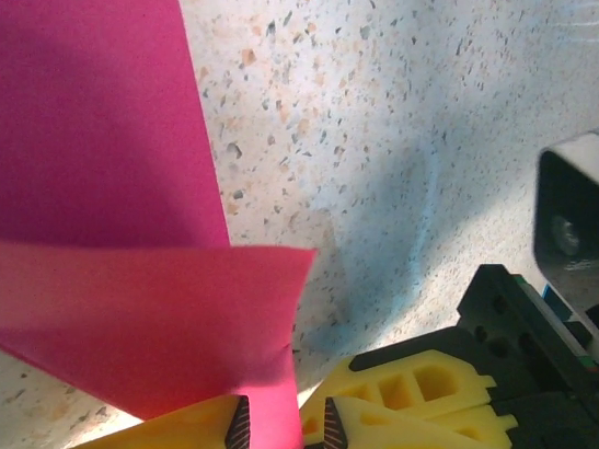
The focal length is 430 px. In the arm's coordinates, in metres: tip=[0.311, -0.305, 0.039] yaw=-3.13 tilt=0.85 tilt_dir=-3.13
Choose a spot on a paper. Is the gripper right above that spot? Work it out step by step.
Paper: pixel (158, 331)
Spot straight below the gripper: (254, 393)
Error right in the image ≈ -0.017 m
Error up in the image ≈ 0.022 m
Image right, in the arm's axes = (cos(yaw), sin(yaw)) = (cos(-3.13), sin(-3.13)) = (-1.000, -0.012)
Image up, in the arm's axes = (-sin(yaw), cos(yaw)) = (0.012, -1.000)
Move = error right × image right + error up × image up = -0.017 × (-1.000, -0.012) + 0.022 × (0.012, -1.000) = (0.017, -0.022) m
Goal = tip + move = (0.311, -0.305) + (0.017, -0.022) = (0.328, -0.327) m
Distance to move = √(0.017² + (-0.022)²) = 0.028 m
Lined up (within 0.02 m)? 0.028 ≥ 0.02, so no
